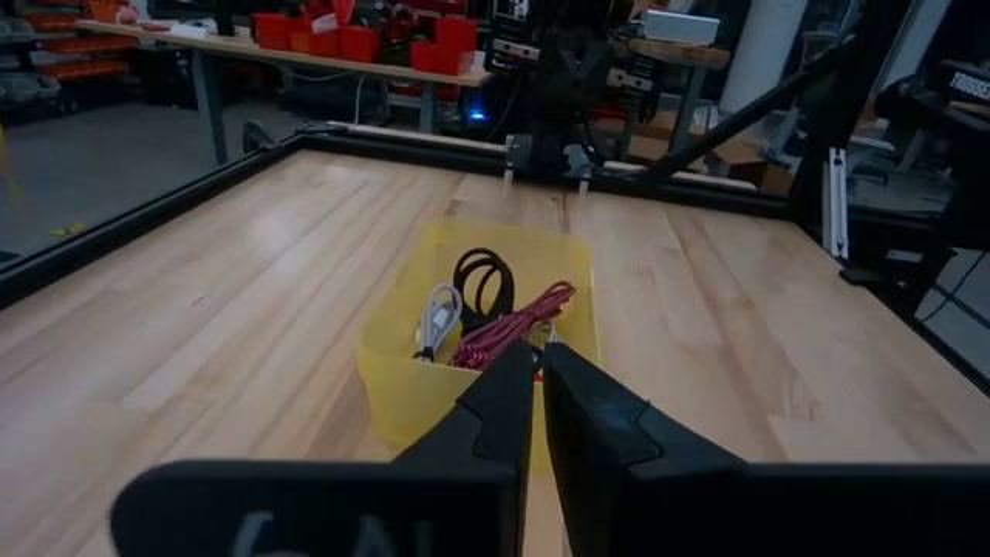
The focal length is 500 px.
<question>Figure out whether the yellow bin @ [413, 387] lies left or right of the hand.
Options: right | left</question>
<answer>left</answer>
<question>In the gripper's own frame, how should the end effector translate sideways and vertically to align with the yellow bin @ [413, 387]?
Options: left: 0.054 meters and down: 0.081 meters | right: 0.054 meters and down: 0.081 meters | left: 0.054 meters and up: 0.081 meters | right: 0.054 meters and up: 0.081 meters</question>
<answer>left: 0.054 meters and down: 0.081 meters</answer>
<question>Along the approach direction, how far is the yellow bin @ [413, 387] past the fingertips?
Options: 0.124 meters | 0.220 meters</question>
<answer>0.124 meters</answer>
